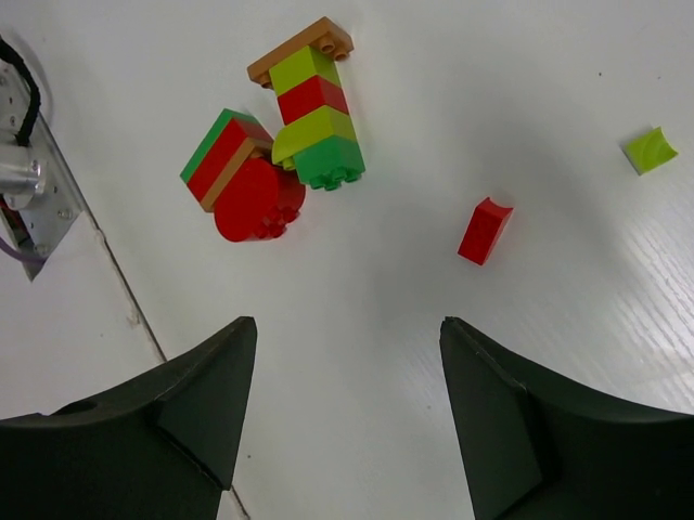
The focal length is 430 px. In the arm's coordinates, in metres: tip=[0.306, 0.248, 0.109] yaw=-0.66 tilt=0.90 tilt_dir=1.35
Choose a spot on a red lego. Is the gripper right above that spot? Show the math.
Red lego: pixel (490, 217)
Where the gripper would land: (445, 287)
Gap right in the picture ≈ 0.030 m
Gap up in the picture ≈ 0.041 m
Picture right, in the arm's axes = (cos(yaw), sin(yaw)) = (cos(-0.66), sin(-0.66)) = (0.790, -0.613)
Picture up, in the arm's axes = (-sin(yaw), cos(yaw)) = (0.613, 0.790)
Move = gap right * picture right + gap up * picture up = 0.030 * (0.790, -0.613) + 0.041 * (0.613, 0.790) = (0.049, 0.014) m
New position = tip + move = (0.306, 0.248) + (0.049, 0.014) = (0.355, 0.262) m
Distance to move = sqrt(0.049^2 + 0.014^2) = 0.051 m
Lined up (within 0.02 m)? 0.051 >= 0.02, so no
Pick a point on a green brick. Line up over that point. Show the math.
Green brick: pixel (307, 64)
Where the gripper would land: (445, 287)
Gap right in the picture ≈ -0.074 m
Gap up in the picture ≈ 0.135 m
Picture right, in the arm's axes = (cos(yaw), sin(yaw)) = (cos(-0.66), sin(-0.66)) = (0.790, -0.613)
Picture up, in the arm's axes = (-sin(yaw), cos(yaw)) = (0.613, 0.790)
Move = gap right * picture right + gap up * picture up = -0.074 * (0.790, -0.613) + 0.135 * (0.613, 0.790) = (0.024, 0.152) m
New position = tip + move = (0.306, 0.248) + (0.024, 0.152) = (0.330, 0.400) m
Distance to move = sqrt(0.024^2 + 0.152^2) = 0.154 m
Already lined up (within 0.02 m)? 0.154 >= 0.02, so no
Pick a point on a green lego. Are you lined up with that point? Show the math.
Green lego: pixel (648, 151)
Where the gripper would land: (445, 287)
Gap right in the picture ≈ 0.101 m
Gap up in the picture ≈ 0.071 m
Picture right, in the arm's axes = (cos(yaw), sin(yaw)) = (cos(-0.66), sin(-0.66)) = (0.790, -0.613)
Picture up, in the arm's axes = (-sin(yaw), cos(yaw)) = (0.613, 0.790)
Move = gap right * picture right + gap up * picture up = 0.101 * (0.790, -0.613) + 0.071 * (0.613, 0.790) = (0.123, -0.006) m
New position = tip + move = (0.306, 0.248) + (0.123, -0.006) = (0.429, 0.242) m
Distance to move = sqrt(0.123^2 + (-0.006)^2) = 0.123 m
Lined up (within 0.02 m)? 0.123 >= 0.02, so no
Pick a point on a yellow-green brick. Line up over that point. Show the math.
Yellow-green brick: pixel (323, 124)
Where the gripper would land: (445, 287)
Gap right in the picture ≈ -0.065 m
Gap up in the picture ≈ 0.098 m
Picture right, in the arm's axes = (cos(yaw), sin(yaw)) = (cos(-0.66), sin(-0.66)) = (0.790, -0.613)
Picture up, in the arm's axes = (-sin(yaw), cos(yaw)) = (0.613, 0.790)
Move = gap right * picture right + gap up * picture up = -0.065 * (0.790, -0.613) + 0.098 * (0.613, 0.790) = (0.009, 0.117) m
New position = tip + move = (0.306, 0.248) + (0.009, 0.117) = (0.315, 0.365) m
Distance to move = sqrt(0.009^2 + 0.117^2) = 0.117 m
Already lined up (within 0.02 m)? 0.117 >= 0.02, so no
